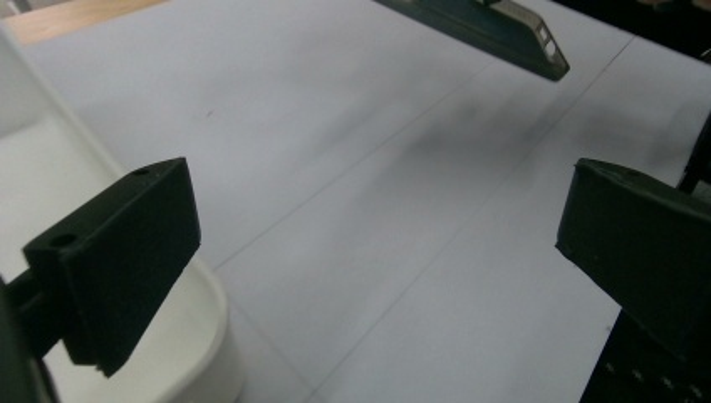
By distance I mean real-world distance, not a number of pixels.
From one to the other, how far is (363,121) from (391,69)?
8.5cm

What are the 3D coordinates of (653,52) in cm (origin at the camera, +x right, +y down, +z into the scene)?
(36.6, -18.1, 44.1)

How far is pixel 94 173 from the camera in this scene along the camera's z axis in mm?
246

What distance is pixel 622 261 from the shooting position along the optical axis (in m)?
0.072

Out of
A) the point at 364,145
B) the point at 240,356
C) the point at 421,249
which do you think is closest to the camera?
the point at 240,356

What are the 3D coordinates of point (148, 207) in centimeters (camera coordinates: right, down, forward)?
(-3.9, 0.1, 6.9)

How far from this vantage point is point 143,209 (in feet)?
0.221

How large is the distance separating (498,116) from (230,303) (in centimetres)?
27.7

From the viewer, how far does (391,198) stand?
0.873ft

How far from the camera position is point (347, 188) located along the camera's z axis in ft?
0.877

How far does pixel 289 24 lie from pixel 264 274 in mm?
291

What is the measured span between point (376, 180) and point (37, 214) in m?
0.222

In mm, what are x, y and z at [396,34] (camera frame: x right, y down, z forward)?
(48, -185, 402)

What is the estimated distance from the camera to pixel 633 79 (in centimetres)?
39.9

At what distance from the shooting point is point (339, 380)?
191 millimetres

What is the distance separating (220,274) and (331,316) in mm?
71

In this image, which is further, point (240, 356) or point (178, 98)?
point (178, 98)

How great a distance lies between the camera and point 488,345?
0.210 meters

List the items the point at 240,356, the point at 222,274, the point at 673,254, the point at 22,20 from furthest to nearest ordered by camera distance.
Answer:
the point at 22,20 > the point at 222,274 > the point at 240,356 > the point at 673,254

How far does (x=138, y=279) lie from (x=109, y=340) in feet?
0.036

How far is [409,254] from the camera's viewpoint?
0.241m

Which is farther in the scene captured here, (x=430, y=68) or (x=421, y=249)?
(x=430, y=68)

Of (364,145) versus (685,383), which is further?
(364,145)
